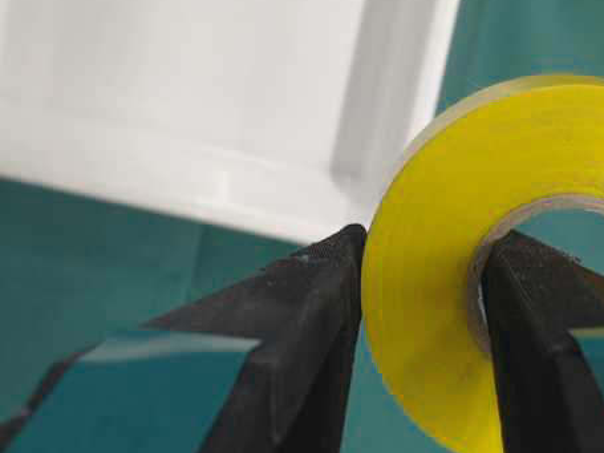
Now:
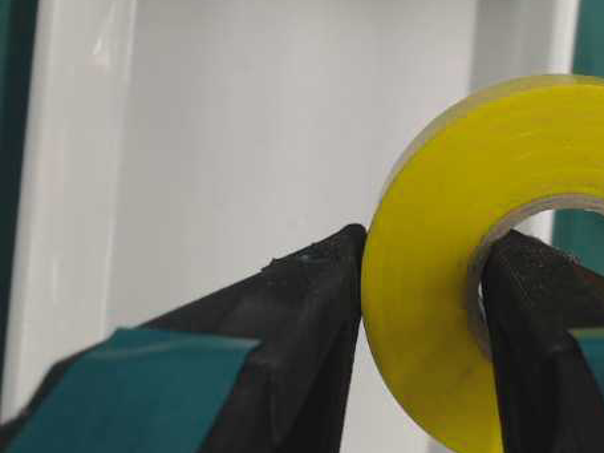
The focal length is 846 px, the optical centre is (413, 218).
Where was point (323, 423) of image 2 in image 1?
on the gripper
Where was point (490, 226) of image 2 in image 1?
moved
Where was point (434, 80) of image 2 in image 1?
out of view
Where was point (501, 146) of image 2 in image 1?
moved
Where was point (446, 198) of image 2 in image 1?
moved
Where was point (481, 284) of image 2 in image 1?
moved
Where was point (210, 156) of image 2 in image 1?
out of view
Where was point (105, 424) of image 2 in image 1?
on the gripper
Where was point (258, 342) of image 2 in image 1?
on the gripper
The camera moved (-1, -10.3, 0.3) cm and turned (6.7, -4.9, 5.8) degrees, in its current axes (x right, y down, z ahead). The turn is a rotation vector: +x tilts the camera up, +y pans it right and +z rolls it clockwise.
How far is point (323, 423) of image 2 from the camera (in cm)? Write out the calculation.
In image 1: it moves with the camera, so can't triangulate
Estimated depth ≈ 12.7 cm
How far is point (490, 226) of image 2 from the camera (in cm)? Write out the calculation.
In image 1: it moved, so can't triangulate
Estimated depth ≈ 14.1 cm
